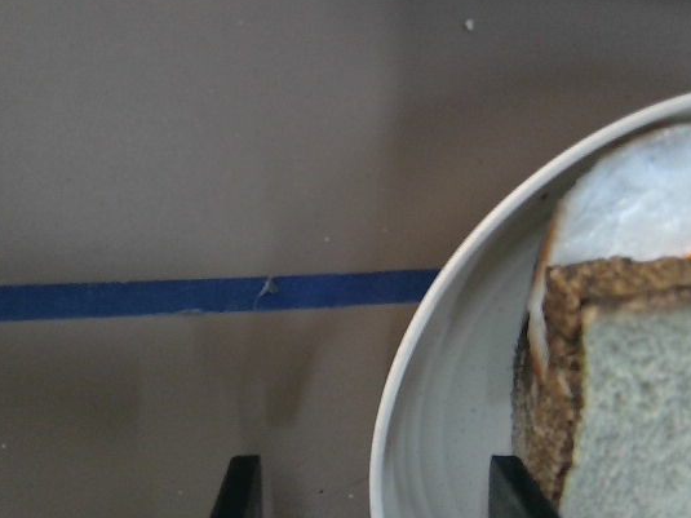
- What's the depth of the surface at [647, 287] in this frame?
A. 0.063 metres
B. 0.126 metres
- B.
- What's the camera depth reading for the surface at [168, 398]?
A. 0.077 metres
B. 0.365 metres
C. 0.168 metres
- C.
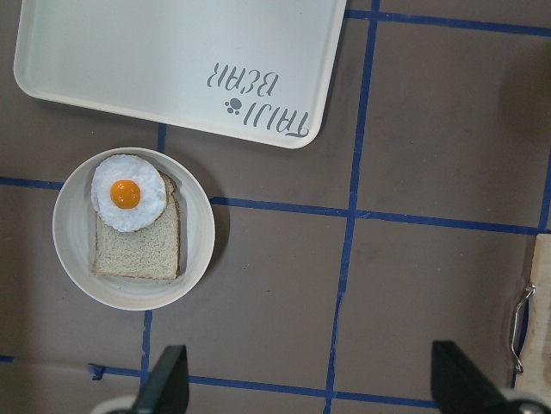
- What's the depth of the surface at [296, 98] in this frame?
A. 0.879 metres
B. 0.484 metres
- B.
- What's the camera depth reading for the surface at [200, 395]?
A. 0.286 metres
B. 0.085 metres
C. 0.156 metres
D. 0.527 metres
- D.
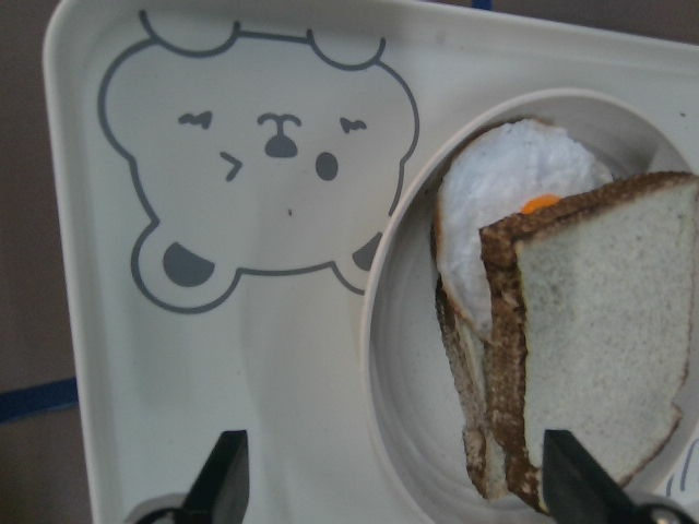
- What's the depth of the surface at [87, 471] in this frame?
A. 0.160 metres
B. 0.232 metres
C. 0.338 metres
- A.
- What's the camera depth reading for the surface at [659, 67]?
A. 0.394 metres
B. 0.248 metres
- B.
